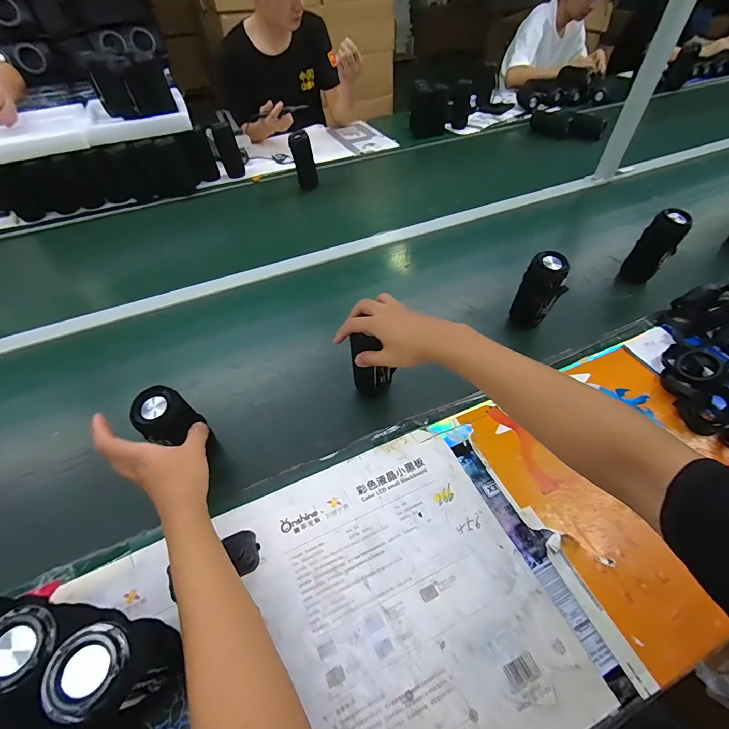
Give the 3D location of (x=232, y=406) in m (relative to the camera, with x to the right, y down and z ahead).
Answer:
(-0.231, 0.073, 0.635)

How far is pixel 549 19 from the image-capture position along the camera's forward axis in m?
1.872

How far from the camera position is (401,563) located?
0.465 metres

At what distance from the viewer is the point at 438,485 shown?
52.5cm

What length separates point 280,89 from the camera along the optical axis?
1478mm

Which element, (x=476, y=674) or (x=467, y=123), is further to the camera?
(x=467, y=123)

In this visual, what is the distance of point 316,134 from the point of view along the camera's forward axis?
1468 millimetres

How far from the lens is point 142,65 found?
1.037 m

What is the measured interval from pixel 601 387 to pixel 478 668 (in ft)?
1.521

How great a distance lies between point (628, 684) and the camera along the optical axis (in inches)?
15.13

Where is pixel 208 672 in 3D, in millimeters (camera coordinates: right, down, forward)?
(-135, 267, 314)

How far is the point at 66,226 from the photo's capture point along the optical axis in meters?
1.140

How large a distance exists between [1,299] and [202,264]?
0.603 meters

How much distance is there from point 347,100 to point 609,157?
36.98 inches

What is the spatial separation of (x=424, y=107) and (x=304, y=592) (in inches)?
65.60

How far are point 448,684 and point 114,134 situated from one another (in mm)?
1453

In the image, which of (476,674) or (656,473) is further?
(476,674)

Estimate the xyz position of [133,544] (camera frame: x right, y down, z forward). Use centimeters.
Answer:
(-30.9, 24.1, 48.5)

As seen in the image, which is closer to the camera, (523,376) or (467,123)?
(523,376)

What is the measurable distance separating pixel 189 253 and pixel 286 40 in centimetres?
86.6

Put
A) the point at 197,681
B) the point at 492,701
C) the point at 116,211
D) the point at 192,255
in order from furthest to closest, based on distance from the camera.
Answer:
the point at 192,255
the point at 116,211
the point at 492,701
the point at 197,681

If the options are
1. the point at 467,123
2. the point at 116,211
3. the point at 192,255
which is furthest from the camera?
the point at 467,123

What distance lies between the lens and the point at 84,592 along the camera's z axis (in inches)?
17.71
